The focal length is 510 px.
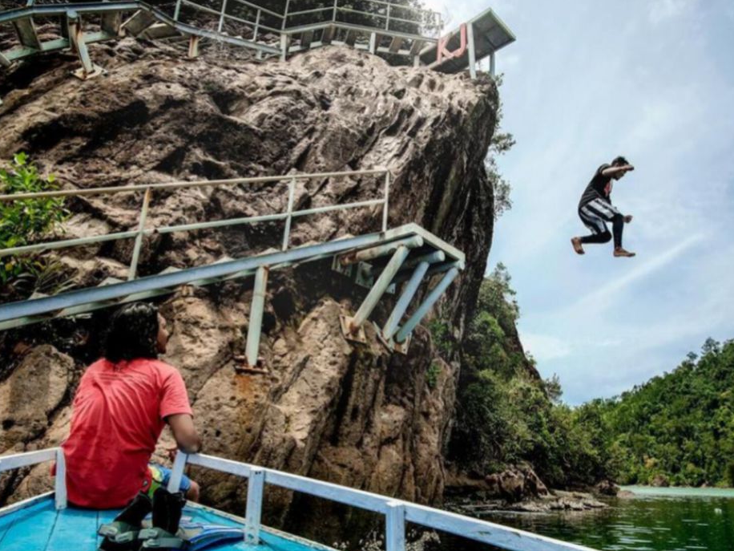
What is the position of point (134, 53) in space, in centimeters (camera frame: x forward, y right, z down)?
(1423, -605, -580)

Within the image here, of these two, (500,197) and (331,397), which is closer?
(331,397)

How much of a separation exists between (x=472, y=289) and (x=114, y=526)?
20.5m

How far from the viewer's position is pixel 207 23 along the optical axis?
20.6 m

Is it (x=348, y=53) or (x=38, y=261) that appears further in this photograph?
(x=348, y=53)

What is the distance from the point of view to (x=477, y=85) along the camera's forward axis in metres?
19.0

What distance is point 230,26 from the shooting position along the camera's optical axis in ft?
70.2

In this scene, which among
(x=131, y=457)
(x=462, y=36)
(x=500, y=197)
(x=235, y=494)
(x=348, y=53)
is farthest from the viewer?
(x=500, y=197)

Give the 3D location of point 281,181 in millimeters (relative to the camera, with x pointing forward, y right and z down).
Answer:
(12461, -1985, -2211)

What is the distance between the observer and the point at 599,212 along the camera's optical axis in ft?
24.0

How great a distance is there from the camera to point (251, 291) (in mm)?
9998

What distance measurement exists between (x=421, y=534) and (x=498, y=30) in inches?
809

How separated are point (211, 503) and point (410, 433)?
667 centimetres

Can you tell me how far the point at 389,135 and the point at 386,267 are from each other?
5.74 m

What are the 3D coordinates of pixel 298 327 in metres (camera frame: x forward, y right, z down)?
(10.40, -1.35, 1.05)

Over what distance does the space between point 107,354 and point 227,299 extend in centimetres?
556

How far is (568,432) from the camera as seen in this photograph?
3831 cm

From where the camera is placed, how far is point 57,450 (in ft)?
15.1

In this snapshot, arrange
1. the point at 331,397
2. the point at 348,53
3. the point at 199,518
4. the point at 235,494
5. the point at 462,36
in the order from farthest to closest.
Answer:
the point at 462,36 → the point at 348,53 → the point at 331,397 → the point at 235,494 → the point at 199,518

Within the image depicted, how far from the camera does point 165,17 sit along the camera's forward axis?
606 inches

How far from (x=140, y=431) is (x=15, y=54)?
1230cm

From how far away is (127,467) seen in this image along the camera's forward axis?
3.96 m

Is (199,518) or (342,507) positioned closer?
(199,518)
